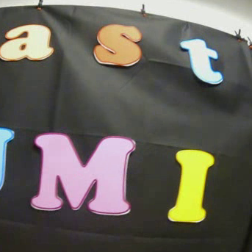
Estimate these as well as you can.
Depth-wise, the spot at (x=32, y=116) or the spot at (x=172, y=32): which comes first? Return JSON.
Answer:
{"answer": "spot at (x=32, y=116)"}
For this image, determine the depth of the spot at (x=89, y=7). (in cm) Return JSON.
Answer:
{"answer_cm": 107.3}
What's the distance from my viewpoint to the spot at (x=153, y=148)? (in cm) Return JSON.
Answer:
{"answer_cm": 89.9}
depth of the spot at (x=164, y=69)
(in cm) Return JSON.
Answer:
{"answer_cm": 101.8}
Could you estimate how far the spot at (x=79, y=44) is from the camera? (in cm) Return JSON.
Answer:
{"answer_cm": 99.0}
